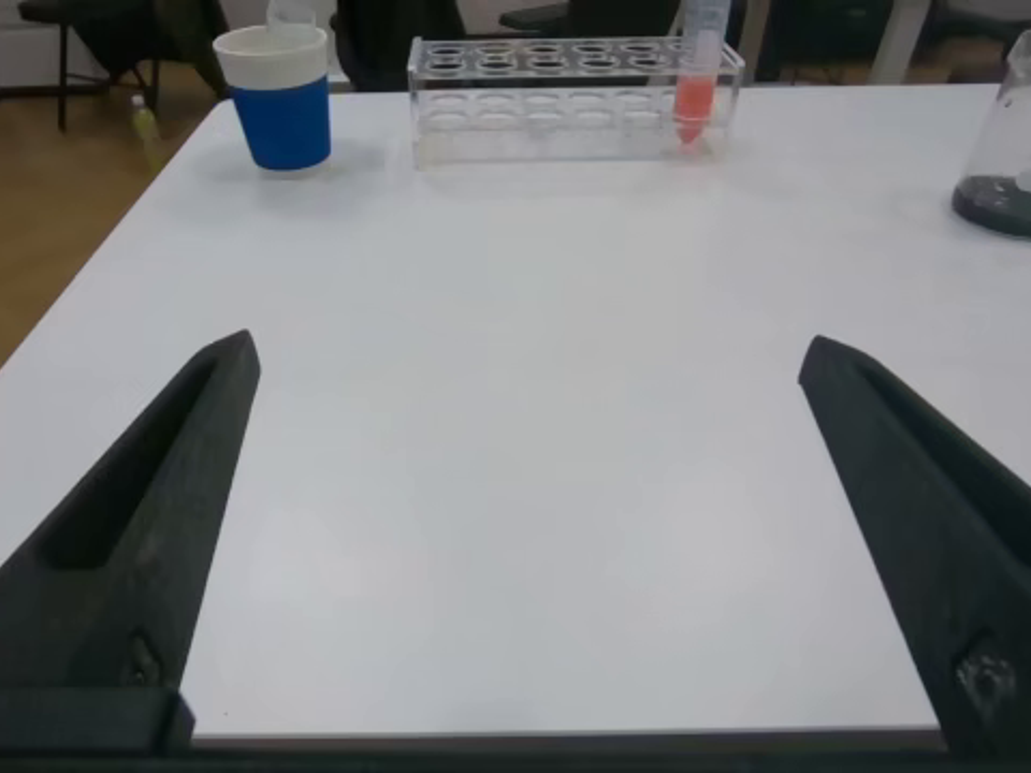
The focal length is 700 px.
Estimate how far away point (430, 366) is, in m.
0.351
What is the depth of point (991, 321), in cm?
37.4
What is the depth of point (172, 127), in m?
2.515
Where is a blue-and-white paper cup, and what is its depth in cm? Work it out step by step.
Location: (269, 56)
Endpoints: (234, 101), (326, 94)
Apparent size = √((326 - 234)² + (101 - 94)²) = 92 px
True size ≈ 6.3 cm
Distance from the camera = focal length × true size / apparent size = 700 × 6.3 / 92 = 47.9 cm
